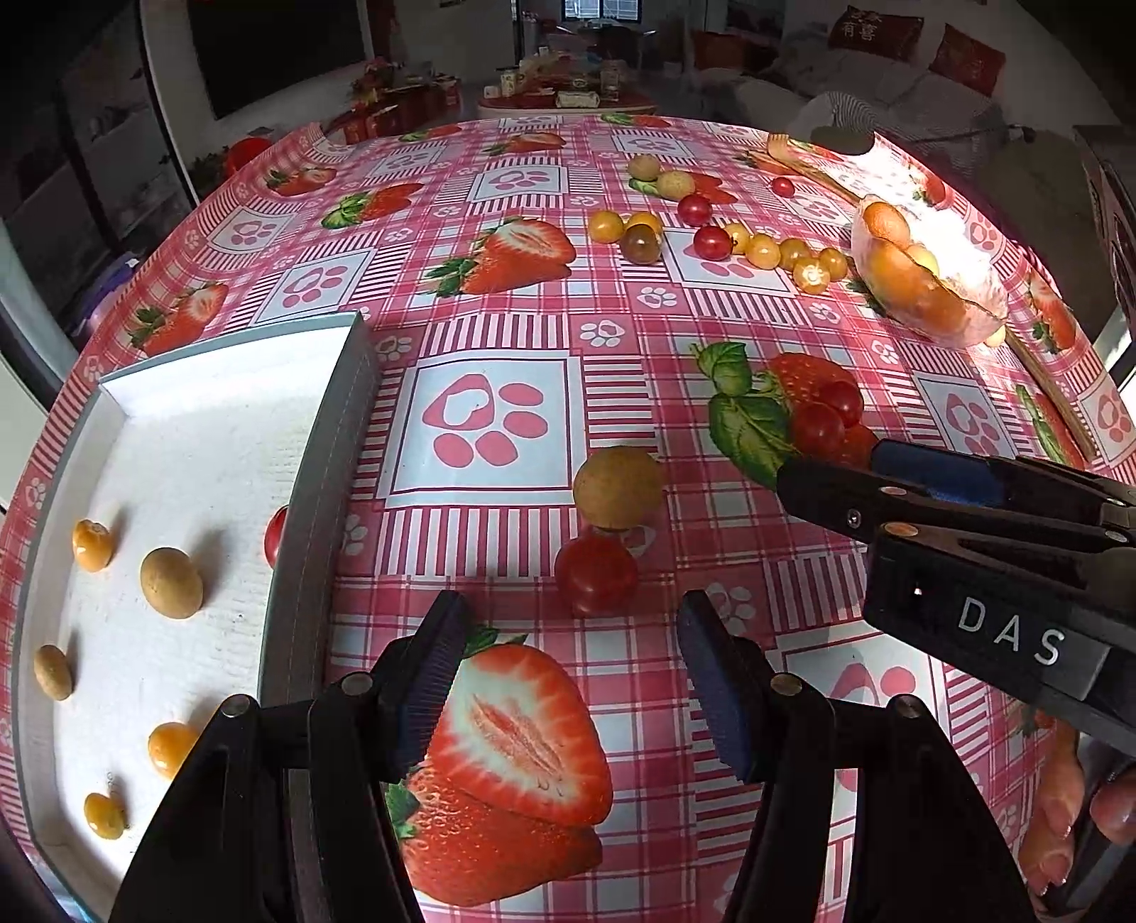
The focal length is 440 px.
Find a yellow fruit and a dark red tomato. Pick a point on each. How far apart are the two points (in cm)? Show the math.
Yellow fruit: at (617, 488), depth ≈ 12.5 cm
Dark red tomato: at (597, 575), depth ≈ 11.5 cm
Offset across the image ≈ 2.4 cm
Depth offset = 12.5 - 11.5 = 1.0 cm
Straight-line distance = √(offset across the image² + depth offset²) = √(2.4² + 1.0²) = 2.6 cm
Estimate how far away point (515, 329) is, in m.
0.187
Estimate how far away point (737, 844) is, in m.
0.088
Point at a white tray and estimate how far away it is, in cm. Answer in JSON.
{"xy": [274, 431], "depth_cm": 15.8}
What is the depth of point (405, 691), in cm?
7.3
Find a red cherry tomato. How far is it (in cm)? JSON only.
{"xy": [814, 427], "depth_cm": 14.2}
